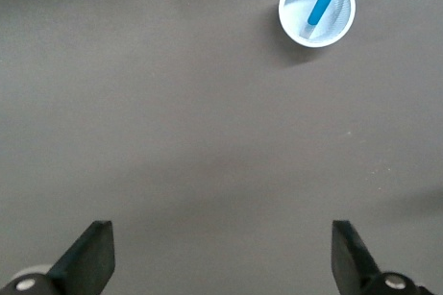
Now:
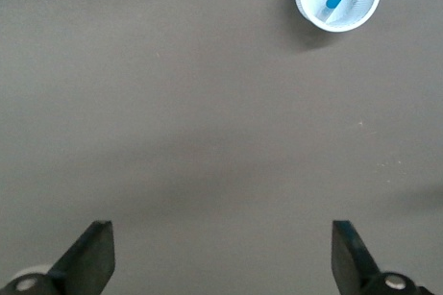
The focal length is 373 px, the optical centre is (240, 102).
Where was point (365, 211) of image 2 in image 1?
[359, 218]
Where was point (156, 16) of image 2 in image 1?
[150, 39]
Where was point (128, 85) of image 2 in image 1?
[126, 104]
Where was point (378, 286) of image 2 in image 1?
on the gripper
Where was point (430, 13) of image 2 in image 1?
[410, 25]
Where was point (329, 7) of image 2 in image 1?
[310, 24]
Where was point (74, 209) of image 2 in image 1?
[79, 225]
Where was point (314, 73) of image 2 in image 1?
[302, 86]
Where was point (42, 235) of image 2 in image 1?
[49, 251]
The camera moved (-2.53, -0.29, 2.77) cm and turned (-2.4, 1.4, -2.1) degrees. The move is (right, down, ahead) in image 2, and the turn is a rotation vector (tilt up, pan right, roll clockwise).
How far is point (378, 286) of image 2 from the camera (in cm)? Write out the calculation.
Match in image 1: it moves with the camera, so can't triangulate
Depth ≈ 10.2 cm
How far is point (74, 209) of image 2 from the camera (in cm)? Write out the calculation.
Match in image 1: (79, 225)
Lens distortion: small
Corrected for the turn = (79, 225) rotated by (2.4, -1.4, 2.1) degrees = (66, 203)
Shift in x = 66 - 74 = -8 px, too small to triangulate
Depth ≈ 58.7 cm
